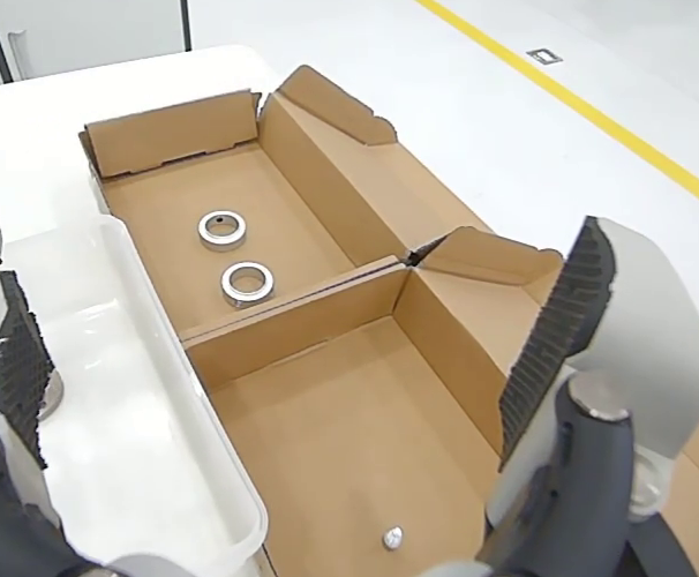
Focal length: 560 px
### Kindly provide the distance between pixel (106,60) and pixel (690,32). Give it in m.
2.856 metres

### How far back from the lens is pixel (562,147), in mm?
1954 millimetres

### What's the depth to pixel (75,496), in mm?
406 millimetres

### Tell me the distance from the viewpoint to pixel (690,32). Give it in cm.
271.3 centimetres

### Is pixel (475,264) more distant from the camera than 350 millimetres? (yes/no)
Yes

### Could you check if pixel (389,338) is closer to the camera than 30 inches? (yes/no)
Yes

